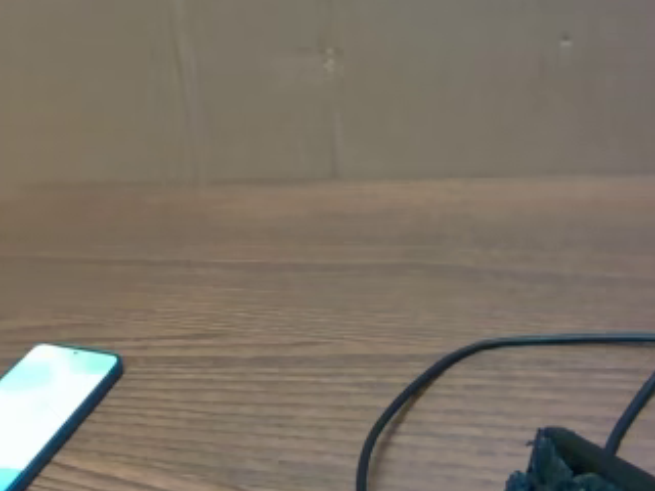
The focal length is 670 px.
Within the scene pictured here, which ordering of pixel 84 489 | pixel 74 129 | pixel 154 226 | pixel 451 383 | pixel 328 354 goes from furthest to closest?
pixel 74 129 > pixel 154 226 > pixel 328 354 > pixel 451 383 > pixel 84 489

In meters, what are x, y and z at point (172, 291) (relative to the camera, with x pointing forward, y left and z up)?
(0.500, 0.119, -0.035)

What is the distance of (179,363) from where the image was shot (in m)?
0.421

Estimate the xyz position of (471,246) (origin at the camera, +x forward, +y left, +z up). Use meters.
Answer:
(0.518, -0.103, 0.000)

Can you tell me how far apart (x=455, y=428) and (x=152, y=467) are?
15.7cm

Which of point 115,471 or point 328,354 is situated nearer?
point 115,471

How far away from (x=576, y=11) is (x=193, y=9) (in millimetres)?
323

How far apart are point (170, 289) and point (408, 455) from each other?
0.777 ft

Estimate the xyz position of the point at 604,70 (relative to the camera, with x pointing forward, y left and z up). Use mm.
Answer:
(563, -214, 139)

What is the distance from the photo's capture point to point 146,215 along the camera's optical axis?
62.7cm

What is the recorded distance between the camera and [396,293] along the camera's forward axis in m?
0.471

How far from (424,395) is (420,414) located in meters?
0.015

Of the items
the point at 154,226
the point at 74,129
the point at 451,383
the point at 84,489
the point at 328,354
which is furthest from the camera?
the point at 74,129

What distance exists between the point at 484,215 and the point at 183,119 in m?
0.307

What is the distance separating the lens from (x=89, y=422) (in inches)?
14.80

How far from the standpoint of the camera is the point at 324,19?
0.587m

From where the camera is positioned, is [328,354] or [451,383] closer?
[451,383]

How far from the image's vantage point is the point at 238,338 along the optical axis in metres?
0.439

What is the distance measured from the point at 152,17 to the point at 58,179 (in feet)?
0.764

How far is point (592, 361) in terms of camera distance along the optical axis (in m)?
0.395

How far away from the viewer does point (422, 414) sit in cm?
36.7

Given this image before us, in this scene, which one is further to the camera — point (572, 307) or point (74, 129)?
point (74, 129)

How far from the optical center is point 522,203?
57.0cm
